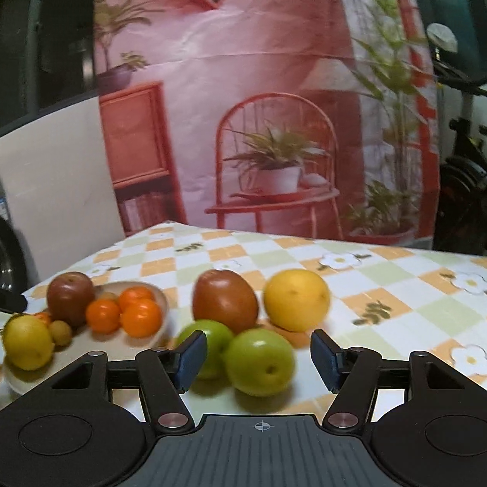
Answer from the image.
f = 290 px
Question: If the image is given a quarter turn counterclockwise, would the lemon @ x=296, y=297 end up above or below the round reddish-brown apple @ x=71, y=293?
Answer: above

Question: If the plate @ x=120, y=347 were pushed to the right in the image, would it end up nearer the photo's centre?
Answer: yes

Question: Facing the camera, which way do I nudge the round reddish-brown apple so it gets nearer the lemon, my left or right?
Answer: left

